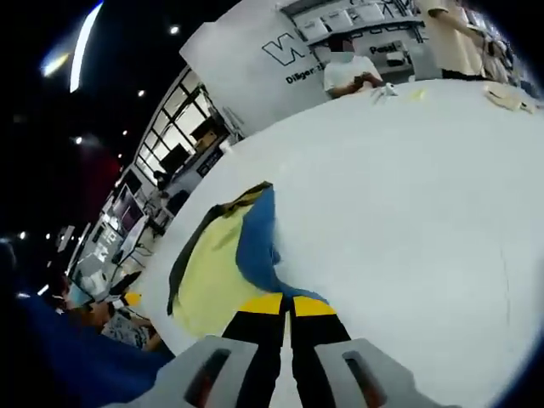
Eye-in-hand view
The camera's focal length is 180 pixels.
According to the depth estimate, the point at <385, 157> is 34cm from the camera.
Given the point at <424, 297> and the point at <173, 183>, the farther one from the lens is the point at <173, 183>.
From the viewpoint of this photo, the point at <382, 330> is 15cm away.
